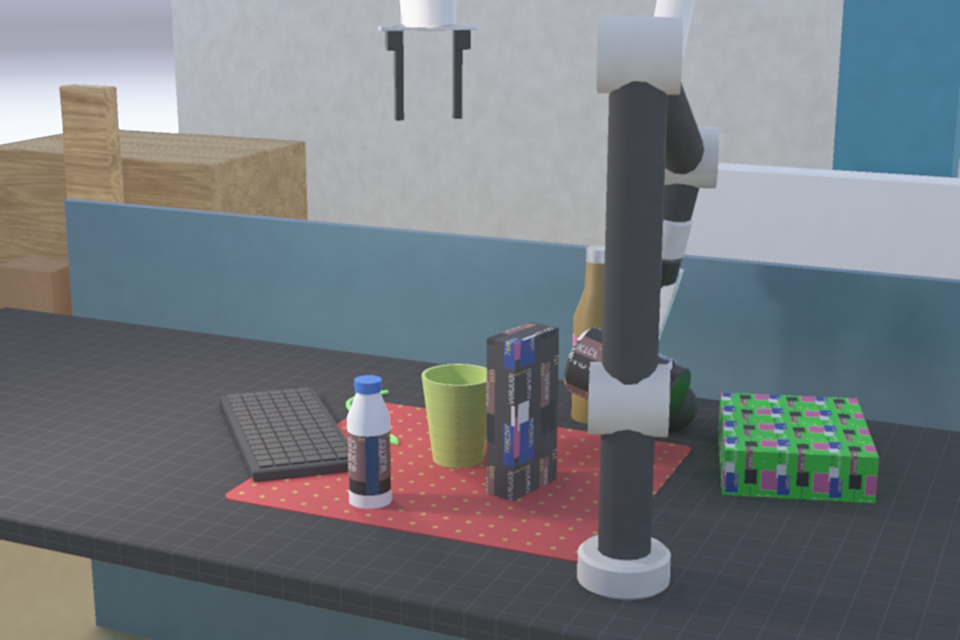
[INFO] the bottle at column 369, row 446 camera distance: 1.57 meters.
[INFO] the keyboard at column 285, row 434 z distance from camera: 1.78 meters.
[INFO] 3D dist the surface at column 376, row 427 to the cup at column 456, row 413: 0.15 meters.
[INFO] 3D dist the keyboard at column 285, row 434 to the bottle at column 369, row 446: 0.24 meters.
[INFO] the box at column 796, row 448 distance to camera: 1.62 meters.
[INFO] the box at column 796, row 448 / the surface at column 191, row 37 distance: 5.66 meters.
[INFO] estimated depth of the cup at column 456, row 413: 1.69 meters.
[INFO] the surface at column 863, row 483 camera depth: 1.61 meters.
